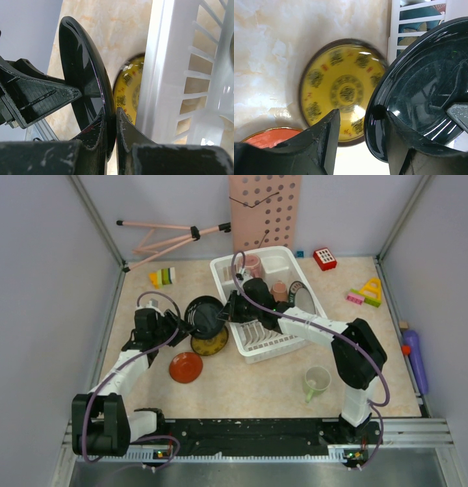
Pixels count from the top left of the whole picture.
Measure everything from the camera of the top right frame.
Would you say the yellow plate at (x=336, y=89) is left or right of the gripper?
Left
Still short of the yellow plate at (x=336, y=89) after the jaws advance 50 millimeters straight ahead? Return a boolean.
True
